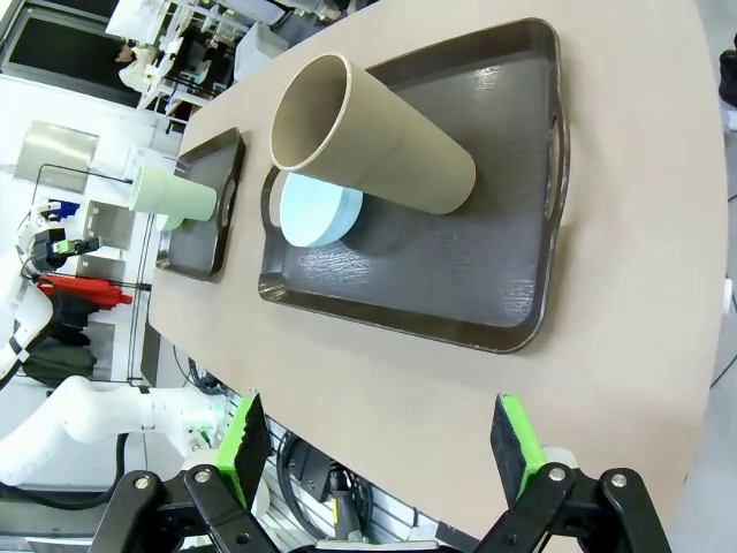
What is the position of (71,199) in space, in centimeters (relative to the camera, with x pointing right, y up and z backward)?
(-301.8, 90.0, -341.1)

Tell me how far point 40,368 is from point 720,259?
4479 mm

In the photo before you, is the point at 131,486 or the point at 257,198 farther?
the point at 257,198

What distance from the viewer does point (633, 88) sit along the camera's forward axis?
0.824ft

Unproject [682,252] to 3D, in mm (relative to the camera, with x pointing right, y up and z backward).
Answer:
(209, 24, -223)

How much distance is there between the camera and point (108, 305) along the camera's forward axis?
11.725 ft

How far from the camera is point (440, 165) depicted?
305mm

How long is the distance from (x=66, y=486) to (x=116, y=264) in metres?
2.44

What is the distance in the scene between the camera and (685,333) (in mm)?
217

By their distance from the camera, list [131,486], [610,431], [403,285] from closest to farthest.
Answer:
[131,486], [610,431], [403,285]

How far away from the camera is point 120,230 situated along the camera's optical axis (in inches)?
149.72

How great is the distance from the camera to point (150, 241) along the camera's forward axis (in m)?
4.04

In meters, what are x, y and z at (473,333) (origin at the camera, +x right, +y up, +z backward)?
(0.082, -0.035, -0.322)

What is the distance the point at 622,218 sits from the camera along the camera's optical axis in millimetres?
257

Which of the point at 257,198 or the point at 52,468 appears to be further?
the point at 52,468

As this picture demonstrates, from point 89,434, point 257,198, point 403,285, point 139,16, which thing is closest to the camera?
point 403,285

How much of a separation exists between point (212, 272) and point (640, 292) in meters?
0.65

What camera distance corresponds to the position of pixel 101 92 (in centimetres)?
344.2

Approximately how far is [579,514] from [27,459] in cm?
101.1

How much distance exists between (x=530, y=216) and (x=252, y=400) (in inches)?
10.28

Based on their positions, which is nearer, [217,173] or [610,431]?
[610,431]

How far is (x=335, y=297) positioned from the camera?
0.47 m

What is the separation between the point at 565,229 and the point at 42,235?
0.93 meters
